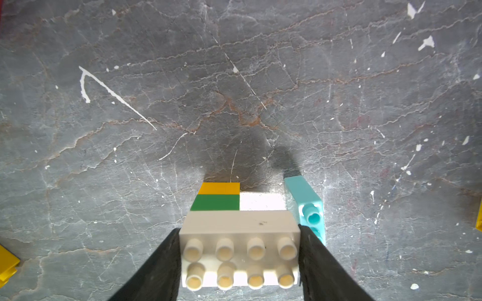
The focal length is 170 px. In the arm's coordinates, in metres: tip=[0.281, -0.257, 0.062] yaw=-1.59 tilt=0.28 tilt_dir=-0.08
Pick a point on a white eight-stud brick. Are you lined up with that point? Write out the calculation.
White eight-stud brick: pixel (239, 260)
Where the gripper would land: (240, 239)
Error right in the image ~ -0.001 m
Error up in the image ~ -0.003 m
Image right, in the arm's axes = (cos(yaw), sin(yaw)) = (cos(-1.59), sin(-1.59)) = (-0.019, -1.000)
Image up, in the arm's axes = (-sin(yaw), cos(yaw)) = (1.000, -0.019)
Move = error right * image right + error up * image up = -0.001 * (-0.019, -1.000) + (-0.003) * (1.000, -0.019) = (-0.003, 0.001) m
Goal = tip + move = (0.281, -0.257) + (-0.003, 0.001) = (0.278, -0.256) m
Distance to move = sqrt((-0.003)**2 + 0.001**2) = 0.003 m
Lined up (within 0.02 m)? 0.003 < 0.02, so yes
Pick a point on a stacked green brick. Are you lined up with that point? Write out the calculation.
Stacked green brick: pixel (216, 203)
Where the gripper would land: (240, 239)
Error right in the image ~ -0.016 m
Error up in the image ~ 0.008 m
Image right, in the arm's axes = (cos(yaw), sin(yaw)) = (cos(-1.59), sin(-1.59)) = (-0.019, -1.000)
Image up, in the arm's axes = (-sin(yaw), cos(yaw)) = (1.000, -0.019)
Move = error right * image right + error up * image up = -0.016 * (-0.019, -1.000) + 0.008 * (1.000, -0.019) = (0.008, 0.016) m
Goal = tip + move = (0.281, -0.257) + (0.008, 0.016) = (0.289, -0.241) m
Distance to move = sqrt(0.008**2 + 0.016**2) = 0.018 m
Lined up (within 0.02 m)? 0.018 < 0.02, so yes
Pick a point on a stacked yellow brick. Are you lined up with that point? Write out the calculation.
Stacked yellow brick: pixel (219, 188)
Where the gripper would land: (240, 239)
Error right in the image ~ -0.016 m
Error up in the image ~ 0.010 m
Image right, in the arm's axes = (cos(yaw), sin(yaw)) = (cos(-1.59), sin(-1.59)) = (-0.019, -1.000)
Image up, in the arm's axes = (-sin(yaw), cos(yaw)) = (1.000, -0.019)
Move = error right * image right + error up * image up = -0.016 * (-0.019, -1.000) + 0.010 * (1.000, -0.019) = (0.010, 0.016) m
Goal = tip + move = (0.281, -0.257) + (0.010, 0.016) = (0.291, -0.241) m
Distance to move = sqrt(0.010**2 + 0.016**2) = 0.019 m
Lined up (within 0.02 m)? 0.019 < 0.02, so yes
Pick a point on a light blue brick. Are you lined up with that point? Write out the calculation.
Light blue brick: pixel (302, 197)
Where the gripper would land: (240, 239)
Error right in the image ~ 0.041 m
Error up in the image ~ 0.015 m
Image right, in the arm's axes = (cos(yaw), sin(yaw)) = (cos(-1.59), sin(-1.59)) = (-0.019, -1.000)
Image up, in the arm's axes = (-sin(yaw), cos(yaw)) = (1.000, -0.019)
Move = error right * image right + error up * image up = 0.041 * (-0.019, -1.000) + 0.015 * (1.000, -0.019) = (0.014, -0.041) m
Goal = tip + move = (0.281, -0.257) + (0.014, -0.041) = (0.295, -0.298) m
Distance to move = sqrt(0.014**2 + (-0.041)**2) = 0.043 m
Lined up (within 0.02 m)? 0.043 >= 0.02, so no
